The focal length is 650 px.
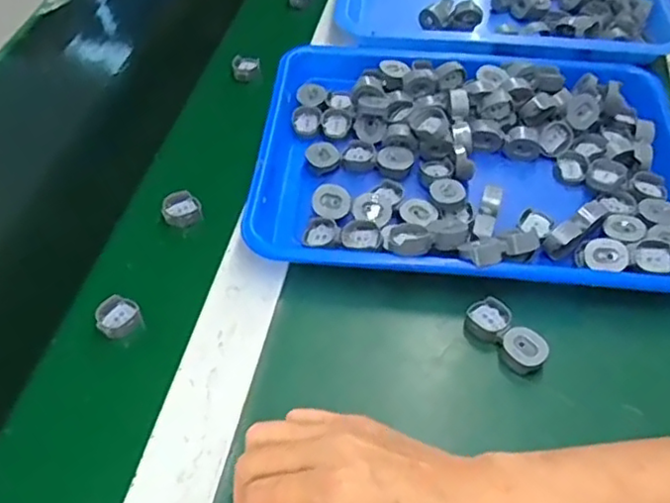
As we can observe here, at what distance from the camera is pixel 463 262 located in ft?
1.41

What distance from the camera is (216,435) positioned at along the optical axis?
1.262 ft

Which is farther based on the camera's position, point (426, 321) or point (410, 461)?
point (426, 321)

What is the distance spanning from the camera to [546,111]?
0.52 metres

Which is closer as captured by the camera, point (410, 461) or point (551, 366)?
point (410, 461)

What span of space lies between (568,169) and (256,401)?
306mm

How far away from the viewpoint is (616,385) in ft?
1.35

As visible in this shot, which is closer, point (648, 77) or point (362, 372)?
point (362, 372)

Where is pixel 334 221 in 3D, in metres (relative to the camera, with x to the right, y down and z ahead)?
(-0.001, -0.022, 0.467)

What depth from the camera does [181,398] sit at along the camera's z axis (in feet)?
1.31

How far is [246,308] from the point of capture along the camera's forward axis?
1.438ft

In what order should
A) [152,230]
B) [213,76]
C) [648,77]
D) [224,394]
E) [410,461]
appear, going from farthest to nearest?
[213,76] > [648,77] > [152,230] > [224,394] > [410,461]

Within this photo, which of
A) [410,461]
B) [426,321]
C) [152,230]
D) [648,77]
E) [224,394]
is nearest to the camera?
[410,461]

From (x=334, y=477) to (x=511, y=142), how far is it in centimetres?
33.0

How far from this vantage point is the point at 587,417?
400 mm

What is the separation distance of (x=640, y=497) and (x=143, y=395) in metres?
0.31

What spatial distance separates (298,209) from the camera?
19.50 inches

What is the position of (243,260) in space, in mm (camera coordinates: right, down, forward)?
(-65, 7, 463)

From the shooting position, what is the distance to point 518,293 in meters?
0.44

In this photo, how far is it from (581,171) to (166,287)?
1.088 ft

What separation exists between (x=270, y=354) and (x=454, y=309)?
12.8 cm

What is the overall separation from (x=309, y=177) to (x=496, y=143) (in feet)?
0.50

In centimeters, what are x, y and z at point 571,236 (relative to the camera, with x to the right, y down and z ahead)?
(16.5, -1.1, 45.5)
